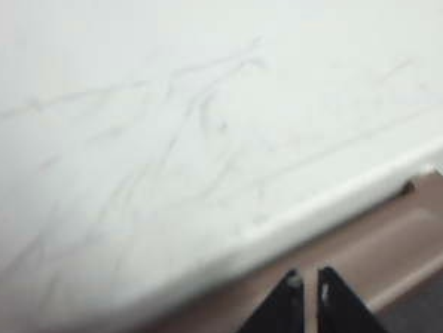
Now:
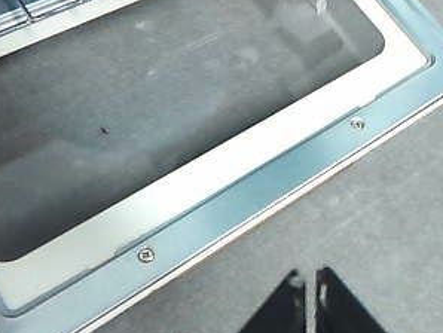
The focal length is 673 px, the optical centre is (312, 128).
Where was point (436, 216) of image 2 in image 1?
out of view
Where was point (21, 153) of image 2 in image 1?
out of view
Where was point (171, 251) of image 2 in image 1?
out of view
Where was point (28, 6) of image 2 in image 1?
out of view
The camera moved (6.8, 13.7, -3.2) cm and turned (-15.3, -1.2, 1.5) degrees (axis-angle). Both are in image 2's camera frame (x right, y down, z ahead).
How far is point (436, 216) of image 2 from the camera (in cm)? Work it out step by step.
In image 1: out of view, so can't triangulate
Depth ~ 37.5 cm
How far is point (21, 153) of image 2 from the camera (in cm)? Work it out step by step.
In image 1: out of view, so can't triangulate
Depth ~ 33.0 cm
